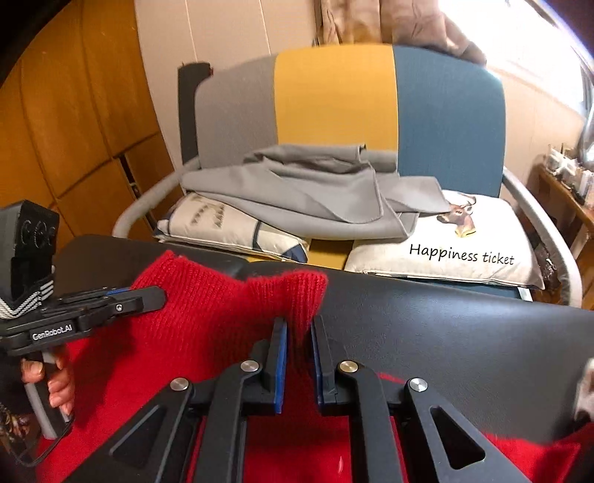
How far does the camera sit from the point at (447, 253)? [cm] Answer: 41.2 cm
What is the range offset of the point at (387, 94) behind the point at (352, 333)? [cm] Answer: 27.5 cm
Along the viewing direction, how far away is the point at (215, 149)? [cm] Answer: 78.2 cm
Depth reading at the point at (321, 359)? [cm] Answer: 7.8 cm
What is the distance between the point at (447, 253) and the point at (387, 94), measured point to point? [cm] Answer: 46.7 cm
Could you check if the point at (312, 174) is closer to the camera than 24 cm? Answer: no
